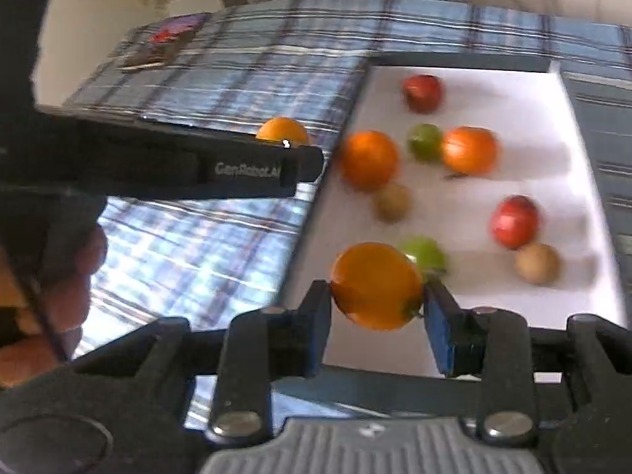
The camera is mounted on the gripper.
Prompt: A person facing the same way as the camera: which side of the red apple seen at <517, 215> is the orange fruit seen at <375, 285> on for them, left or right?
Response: Left.

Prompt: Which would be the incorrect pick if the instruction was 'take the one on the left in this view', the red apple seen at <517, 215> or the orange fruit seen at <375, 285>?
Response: The red apple.

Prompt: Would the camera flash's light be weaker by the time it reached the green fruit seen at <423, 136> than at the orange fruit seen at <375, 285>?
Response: Yes.

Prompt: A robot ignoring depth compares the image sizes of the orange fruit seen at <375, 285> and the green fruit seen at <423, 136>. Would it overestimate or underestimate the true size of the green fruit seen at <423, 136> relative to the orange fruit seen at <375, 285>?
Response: Underestimate.

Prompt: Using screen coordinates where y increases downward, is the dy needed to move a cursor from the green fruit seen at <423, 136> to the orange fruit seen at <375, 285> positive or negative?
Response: Positive.

